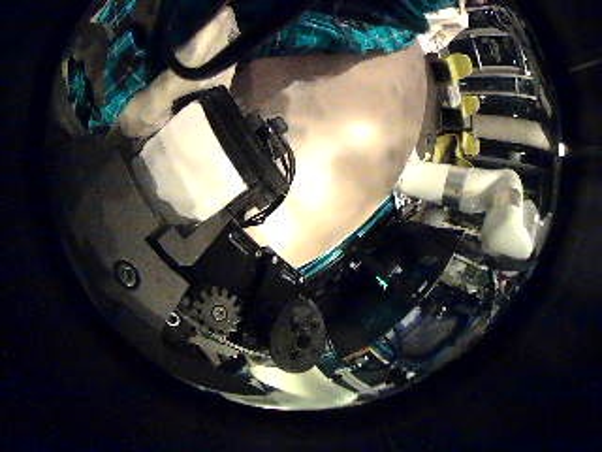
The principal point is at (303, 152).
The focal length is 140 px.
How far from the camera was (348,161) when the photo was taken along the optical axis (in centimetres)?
16.8

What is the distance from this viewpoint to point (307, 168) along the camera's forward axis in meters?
0.147

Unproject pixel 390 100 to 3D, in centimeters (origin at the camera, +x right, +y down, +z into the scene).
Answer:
(13.5, -8.0, 19.2)

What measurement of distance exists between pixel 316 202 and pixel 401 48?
1.059 feet

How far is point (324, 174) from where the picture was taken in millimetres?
156

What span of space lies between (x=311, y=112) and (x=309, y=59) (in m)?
0.058

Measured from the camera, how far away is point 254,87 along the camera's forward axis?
11.7 centimetres

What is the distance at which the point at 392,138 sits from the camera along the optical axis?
0.200 metres

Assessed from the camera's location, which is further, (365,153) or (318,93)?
(365,153)

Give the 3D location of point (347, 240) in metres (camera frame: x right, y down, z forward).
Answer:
(0.096, 0.191, 0.272)

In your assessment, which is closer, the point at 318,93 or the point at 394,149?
the point at 318,93

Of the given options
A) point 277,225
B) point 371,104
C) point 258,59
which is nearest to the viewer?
point 258,59

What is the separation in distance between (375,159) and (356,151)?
40 mm

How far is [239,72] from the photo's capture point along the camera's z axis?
4.32 inches

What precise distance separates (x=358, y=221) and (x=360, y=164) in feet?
0.286

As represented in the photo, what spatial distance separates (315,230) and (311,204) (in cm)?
3.9

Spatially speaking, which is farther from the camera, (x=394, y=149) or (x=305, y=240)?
(x=394, y=149)

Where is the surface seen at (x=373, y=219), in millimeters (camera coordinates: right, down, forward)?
(168, 160, 299)

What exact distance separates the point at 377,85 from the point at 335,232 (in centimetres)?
21.3

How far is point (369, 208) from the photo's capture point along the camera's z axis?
0.643 feet

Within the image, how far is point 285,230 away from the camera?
0.471ft

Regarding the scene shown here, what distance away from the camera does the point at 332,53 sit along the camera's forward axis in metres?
0.144

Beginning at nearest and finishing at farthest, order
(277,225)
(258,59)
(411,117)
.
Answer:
(258,59) → (277,225) → (411,117)
